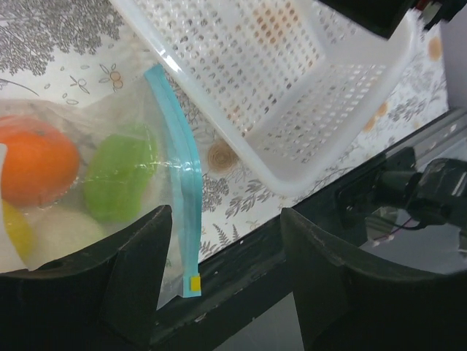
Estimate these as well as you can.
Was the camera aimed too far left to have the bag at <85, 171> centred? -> no
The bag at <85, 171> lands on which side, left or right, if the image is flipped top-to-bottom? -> left
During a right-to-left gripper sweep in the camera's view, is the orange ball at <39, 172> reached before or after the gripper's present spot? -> after
